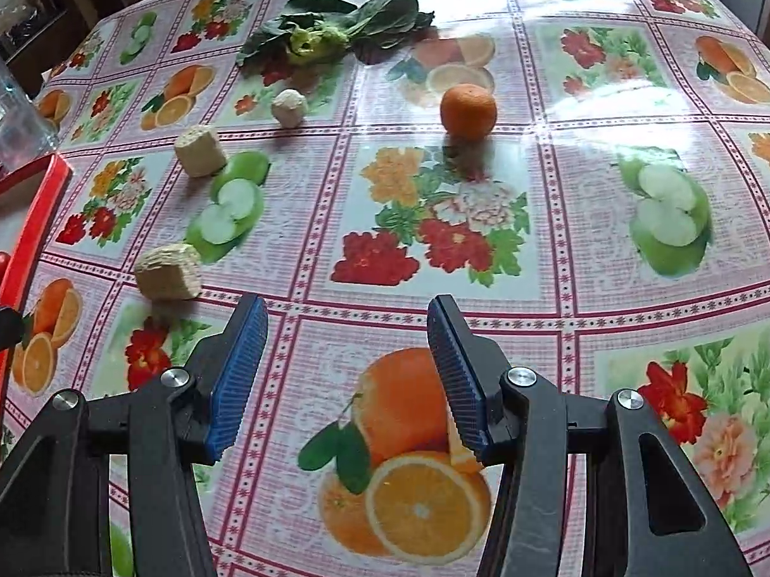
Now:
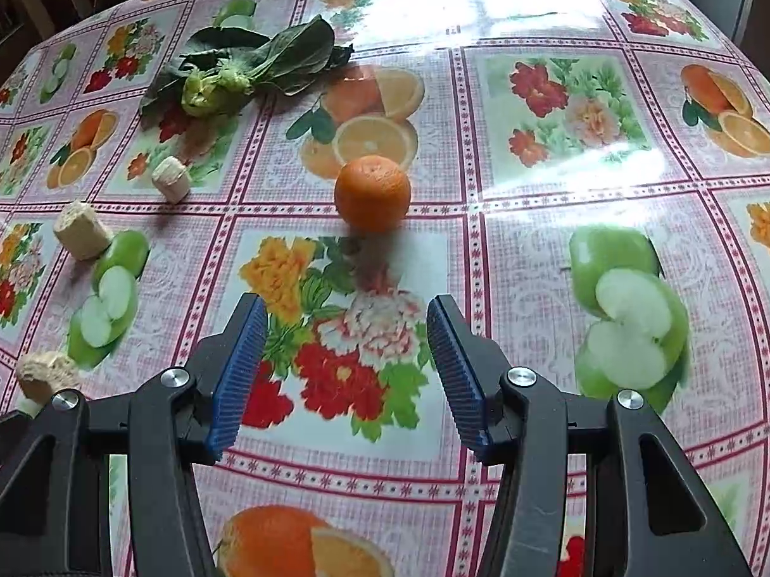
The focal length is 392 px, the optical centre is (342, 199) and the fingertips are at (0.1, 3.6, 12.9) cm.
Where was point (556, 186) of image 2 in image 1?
[602, 114]
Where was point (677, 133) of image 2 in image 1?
[692, 84]
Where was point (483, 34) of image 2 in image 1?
[535, 9]
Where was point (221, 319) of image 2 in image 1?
[349, 209]
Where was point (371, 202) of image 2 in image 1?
[470, 113]
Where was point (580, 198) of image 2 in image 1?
[620, 122]
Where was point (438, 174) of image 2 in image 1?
[512, 105]
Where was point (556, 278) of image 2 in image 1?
[609, 170]
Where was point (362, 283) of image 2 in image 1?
[464, 176]
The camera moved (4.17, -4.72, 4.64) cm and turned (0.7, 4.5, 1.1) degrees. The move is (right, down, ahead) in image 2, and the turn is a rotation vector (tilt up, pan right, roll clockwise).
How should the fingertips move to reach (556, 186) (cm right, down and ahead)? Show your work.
Same point in image 1: (602, 114)
Lens distortion: too large to triangulate
Estimated depth ~ 16.6 cm
Right of the camera ~ 10.1 cm
Down from the camera ~ -0.6 cm
Offset = (right, down, depth) - fingertips = (10.1, -0.6, 16.6) - (0.1, 3.6, 12.9) = (10.0, -4.2, 3.7) cm
Between the fingers? no
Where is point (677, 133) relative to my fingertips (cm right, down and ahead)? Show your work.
Same point in image 1: (692, 84)
Lens distortion: too large to triangulate
Estimated depth ~ 15.9 cm
Right of the camera ~ 18.9 cm
Down from the camera ~ -3.8 cm
Offset = (right, down, depth) - fingertips = (18.9, -3.8, 15.9) - (0.1, 3.6, 12.9) = (18.8, -7.4, 3.0) cm
Between the fingers? no
